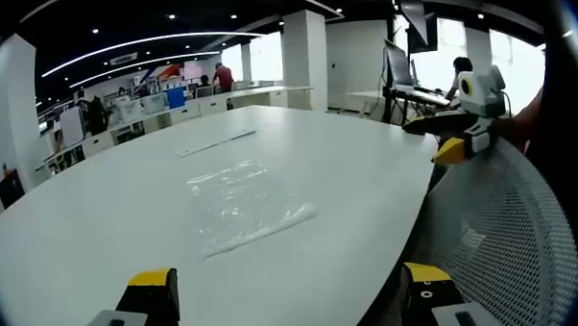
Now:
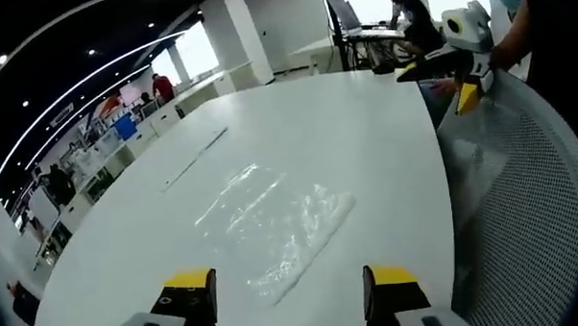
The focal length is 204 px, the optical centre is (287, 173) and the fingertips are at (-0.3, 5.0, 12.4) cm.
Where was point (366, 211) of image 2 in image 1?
[320, 225]
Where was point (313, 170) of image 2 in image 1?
[299, 182]
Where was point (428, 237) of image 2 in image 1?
[361, 265]
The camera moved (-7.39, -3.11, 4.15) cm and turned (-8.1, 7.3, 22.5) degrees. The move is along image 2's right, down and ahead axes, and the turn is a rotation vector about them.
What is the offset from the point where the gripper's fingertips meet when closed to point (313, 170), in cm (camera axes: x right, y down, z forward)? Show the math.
In image 1: (299, 182)
Lens distortion: small
Without the rotation = (299, 182) rotated by (8.1, -7.3, -22.5) degrees = (271, 154)
Shift in x = 271 - 313 = -42 px
Pixels from centre = 271 - 287 = -16 px
Depth = (focal length * move right - pixels from centre * move ahead) / shift = (204 * (-7.39) - (-16) * 4.15) / (-42) = (-1507.56 - (-66.4)) / (-42) = -1441.16 / (-42) = 34.3 cm
Right of the camera = (x - centre x) * depth / focal length = (313 - 287) * 34.3 / 204 = 4.4 cm
Down from the camera = (y - centre y) * depth / focal length = (170 - 173) * 34.3 / 204 = -0.5 cm
From the fingertips = (right, down, depth) - fingertips = (4.4, -0.5, 34.3) - (-0.3, 5.0, 12.4) = (4.7, -5.5, 21.9) cm
Between the fingers? no
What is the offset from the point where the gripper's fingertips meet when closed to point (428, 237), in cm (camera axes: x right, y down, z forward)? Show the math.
In image 1: (361, 265)
Lens distortion: too large to triangulate
Depth by eye ≈ 18.3 cm
Right of the camera ≈ 16.2 cm
Down from the camera ≈ 7.2 cm
From the fingertips = (right, down, depth) - fingertips = (16.2, 7.2, 18.3) - (-0.3, 5.0, 12.4) = (16.5, 2.2, 5.9) cm
Between the fingers? no
